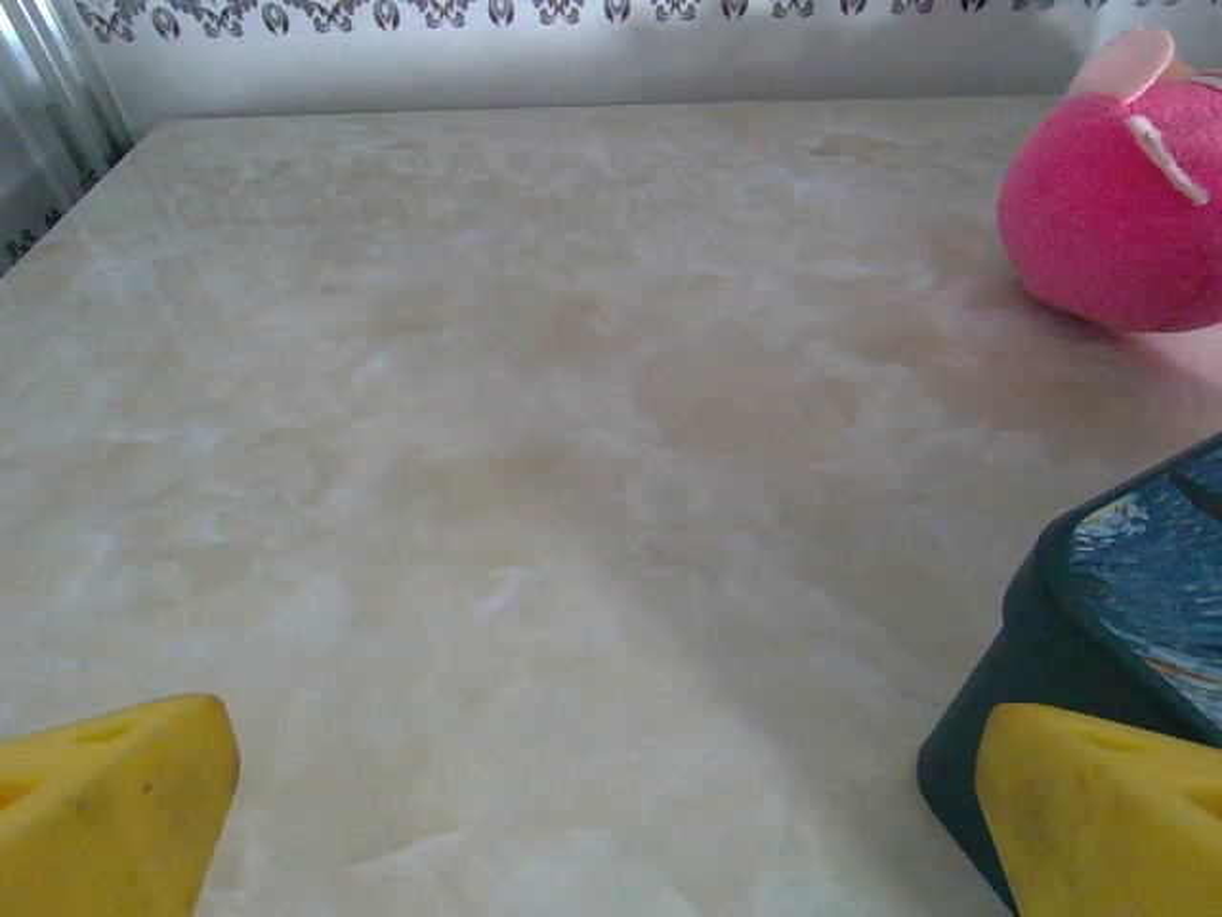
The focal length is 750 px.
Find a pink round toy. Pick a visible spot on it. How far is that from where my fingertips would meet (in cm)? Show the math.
Where the fingertips would meet: pixel (604, 739), depth ≈ 9.4 cm
Pink round toy: pixel (1110, 205), depth ≈ 21.4 cm
Forward = object depth − fingertip depth = 21.4 − 9.4 = 12.0 cm
Right of the fingertips ≈ 14.7 cm
Down from the fingertips ≈ -10.9 cm
Straight-line distance = √(forward² + right² + down²) = √(12.0² + 14.7² + (-10.9)²) = 21.9 cm
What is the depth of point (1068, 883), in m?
0.078
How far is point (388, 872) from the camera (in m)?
0.149
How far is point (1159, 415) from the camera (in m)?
0.226
